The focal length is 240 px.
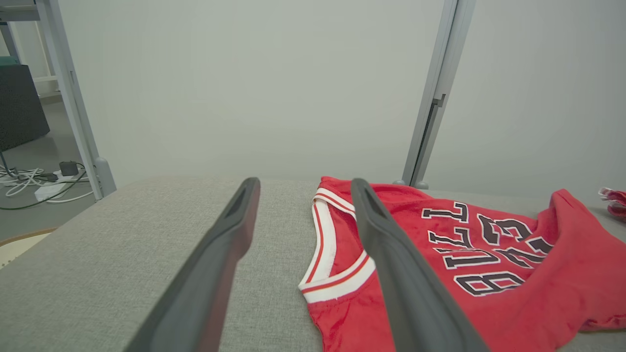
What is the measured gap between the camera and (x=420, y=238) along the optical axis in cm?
26.0

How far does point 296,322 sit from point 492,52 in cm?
71.6

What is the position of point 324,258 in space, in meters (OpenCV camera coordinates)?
(0.013, 0.092, 0.252)

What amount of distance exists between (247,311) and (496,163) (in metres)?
0.777

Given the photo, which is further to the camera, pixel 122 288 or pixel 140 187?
pixel 140 187

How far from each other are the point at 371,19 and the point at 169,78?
0.538 metres

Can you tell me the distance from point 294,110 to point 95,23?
55.2 cm

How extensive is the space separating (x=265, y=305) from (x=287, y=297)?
2.1cm

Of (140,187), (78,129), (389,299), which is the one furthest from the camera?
(78,129)

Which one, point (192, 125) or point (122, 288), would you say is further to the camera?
point (192, 125)

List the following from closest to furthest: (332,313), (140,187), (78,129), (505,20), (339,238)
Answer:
1. (332,313)
2. (339,238)
3. (140,187)
4. (505,20)
5. (78,129)

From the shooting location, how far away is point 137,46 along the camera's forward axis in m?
0.599

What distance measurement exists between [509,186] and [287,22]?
31.03 inches

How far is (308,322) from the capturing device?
0.200 metres

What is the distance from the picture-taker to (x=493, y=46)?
55.9 cm

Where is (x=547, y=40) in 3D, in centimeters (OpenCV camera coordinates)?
(56.7, -31.7, 54.3)

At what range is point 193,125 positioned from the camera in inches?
27.14

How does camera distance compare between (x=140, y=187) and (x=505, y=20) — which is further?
(x=505, y=20)

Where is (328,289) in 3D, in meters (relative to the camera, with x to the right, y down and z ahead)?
(0.015, 0.107, 0.215)

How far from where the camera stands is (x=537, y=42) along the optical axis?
21.52 inches

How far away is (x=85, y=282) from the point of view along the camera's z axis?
0.729 ft

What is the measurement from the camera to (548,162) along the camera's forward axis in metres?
0.674

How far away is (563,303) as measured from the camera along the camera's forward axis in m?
0.199
